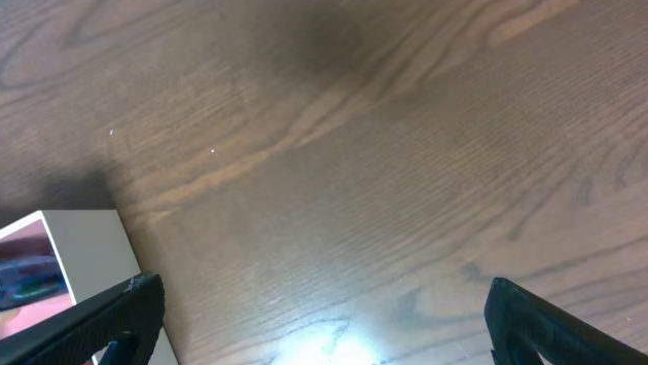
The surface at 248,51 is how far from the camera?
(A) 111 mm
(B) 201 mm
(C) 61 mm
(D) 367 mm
D
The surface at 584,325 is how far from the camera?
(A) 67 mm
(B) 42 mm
A
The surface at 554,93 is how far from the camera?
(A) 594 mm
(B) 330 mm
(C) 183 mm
B
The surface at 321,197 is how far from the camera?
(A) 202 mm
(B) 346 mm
B
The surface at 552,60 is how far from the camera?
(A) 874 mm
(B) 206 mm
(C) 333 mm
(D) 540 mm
C
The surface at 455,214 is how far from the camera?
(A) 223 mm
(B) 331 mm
B
